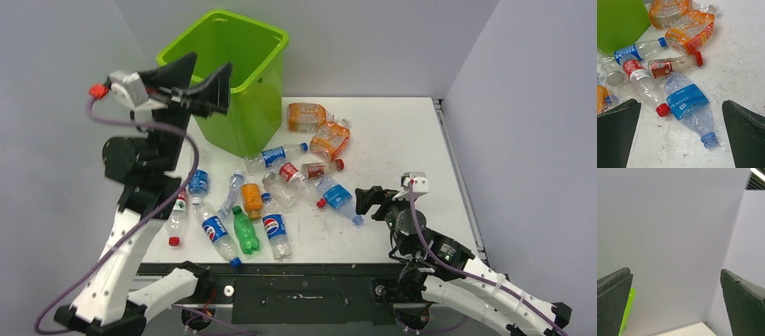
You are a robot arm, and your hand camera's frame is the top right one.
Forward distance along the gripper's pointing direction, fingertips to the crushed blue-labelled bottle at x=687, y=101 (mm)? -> 114 mm
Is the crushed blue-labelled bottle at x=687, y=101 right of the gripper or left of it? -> Right
